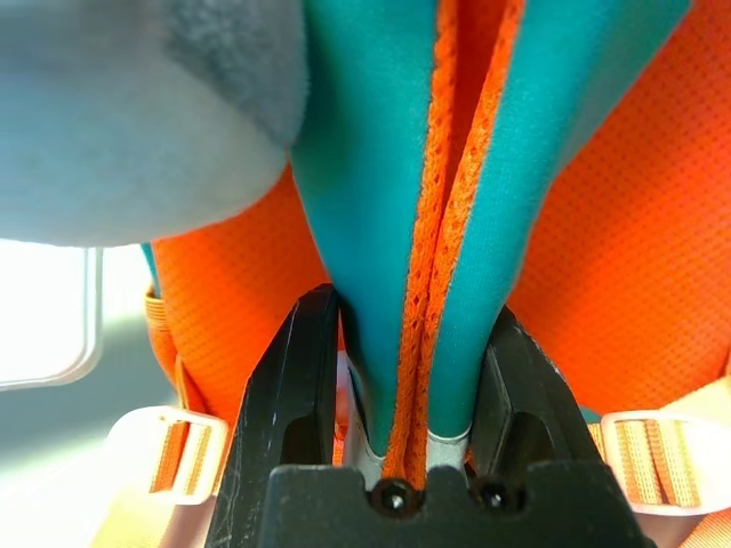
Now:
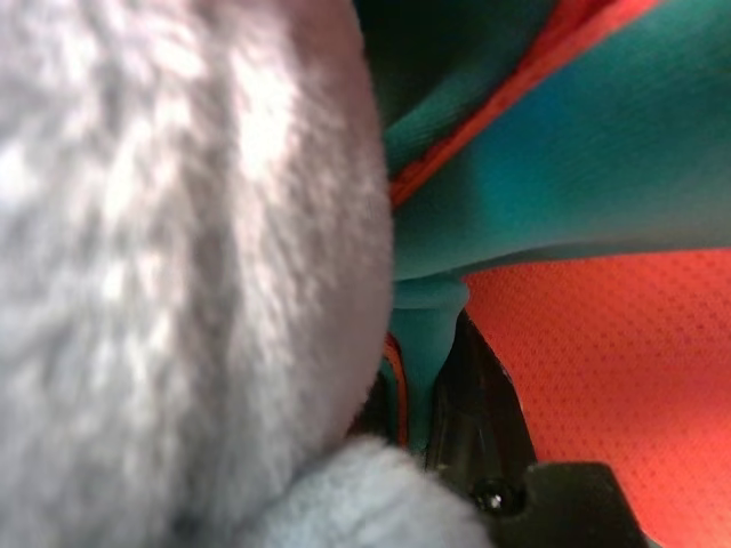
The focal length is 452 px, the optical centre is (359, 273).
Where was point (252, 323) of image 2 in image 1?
out of view
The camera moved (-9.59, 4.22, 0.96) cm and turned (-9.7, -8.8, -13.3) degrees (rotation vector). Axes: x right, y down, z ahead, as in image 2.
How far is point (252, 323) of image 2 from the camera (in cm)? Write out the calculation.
Match in image 1: out of view, so can't triangulate
Estimated depth ≈ 4.9 cm
